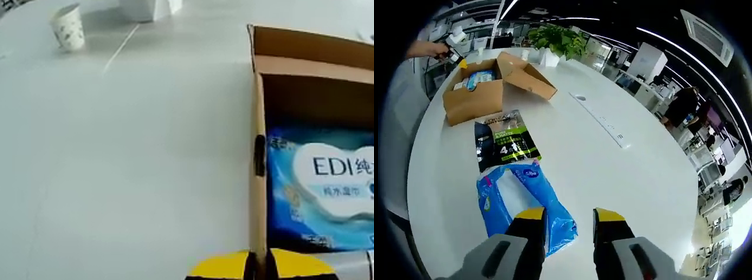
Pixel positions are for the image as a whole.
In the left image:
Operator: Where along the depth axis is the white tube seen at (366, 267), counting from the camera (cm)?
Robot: Around 12.6 cm.
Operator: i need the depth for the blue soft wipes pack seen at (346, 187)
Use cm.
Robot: 16.9 cm or so.
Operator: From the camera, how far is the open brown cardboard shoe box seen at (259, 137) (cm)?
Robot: It's roughly 14.1 cm from the lens.
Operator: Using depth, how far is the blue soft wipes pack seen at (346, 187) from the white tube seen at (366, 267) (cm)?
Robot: They're about 7.0 cm apart.
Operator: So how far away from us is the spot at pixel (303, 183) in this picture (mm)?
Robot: Looks like 177 mm.
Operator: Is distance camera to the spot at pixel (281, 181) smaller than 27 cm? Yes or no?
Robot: Yes
